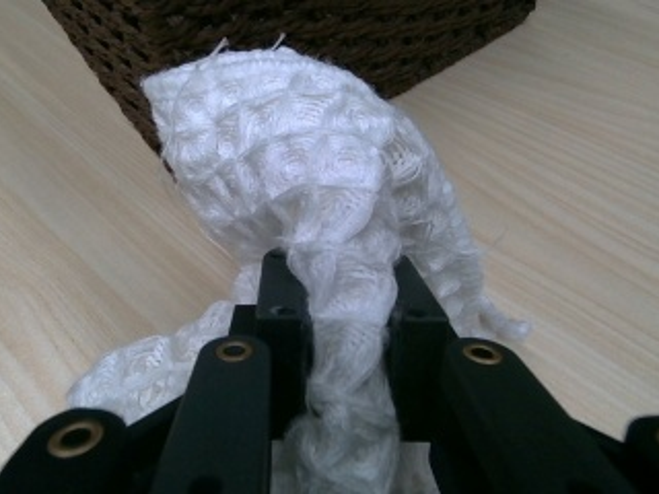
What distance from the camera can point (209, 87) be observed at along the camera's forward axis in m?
0.098

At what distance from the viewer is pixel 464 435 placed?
0.205 feet

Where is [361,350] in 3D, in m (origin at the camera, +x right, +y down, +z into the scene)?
(0.005, 0.018, 0.079)

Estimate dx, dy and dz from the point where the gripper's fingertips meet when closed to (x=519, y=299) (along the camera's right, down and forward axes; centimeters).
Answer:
(7.6, 1.4, 7.0)

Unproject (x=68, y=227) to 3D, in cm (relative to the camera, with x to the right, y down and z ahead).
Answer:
(-11.0, -0.8, 17.9)

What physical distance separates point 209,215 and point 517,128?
19.6cm

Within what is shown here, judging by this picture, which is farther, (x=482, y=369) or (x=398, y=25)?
(x=398, y=25)

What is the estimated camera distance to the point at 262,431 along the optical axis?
5.3 centimetres

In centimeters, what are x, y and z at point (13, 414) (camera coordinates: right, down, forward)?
(-10.3, 5.5, 13.6)

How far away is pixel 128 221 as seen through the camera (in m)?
0.184

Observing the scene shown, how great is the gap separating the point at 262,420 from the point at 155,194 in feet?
0.531

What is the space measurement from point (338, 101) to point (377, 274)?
0.038 metres

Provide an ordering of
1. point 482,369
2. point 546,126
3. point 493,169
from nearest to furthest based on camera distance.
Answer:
1. point 482,369
2. point 493,169
3. point 546,126

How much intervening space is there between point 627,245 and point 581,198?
0.028 meters

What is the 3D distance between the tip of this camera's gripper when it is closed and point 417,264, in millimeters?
24

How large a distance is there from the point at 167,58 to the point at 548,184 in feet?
0.584

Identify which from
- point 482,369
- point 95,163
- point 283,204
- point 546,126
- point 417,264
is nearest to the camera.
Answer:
point 482,369

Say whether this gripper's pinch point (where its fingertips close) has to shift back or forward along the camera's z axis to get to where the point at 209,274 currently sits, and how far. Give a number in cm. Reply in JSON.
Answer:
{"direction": "forward", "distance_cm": 6.1}

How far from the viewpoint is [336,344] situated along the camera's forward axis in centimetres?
7.9

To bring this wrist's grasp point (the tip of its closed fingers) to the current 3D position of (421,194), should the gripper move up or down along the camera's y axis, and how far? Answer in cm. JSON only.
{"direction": "up", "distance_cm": 1.8}

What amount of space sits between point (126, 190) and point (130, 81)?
0.047 metres

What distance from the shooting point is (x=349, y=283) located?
8.3cm

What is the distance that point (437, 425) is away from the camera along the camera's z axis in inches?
2.94

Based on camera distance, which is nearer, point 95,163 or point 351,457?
point 351,457

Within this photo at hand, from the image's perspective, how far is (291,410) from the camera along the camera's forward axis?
0.256ft

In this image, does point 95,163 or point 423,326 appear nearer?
point 423,326

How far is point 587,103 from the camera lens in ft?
0.856
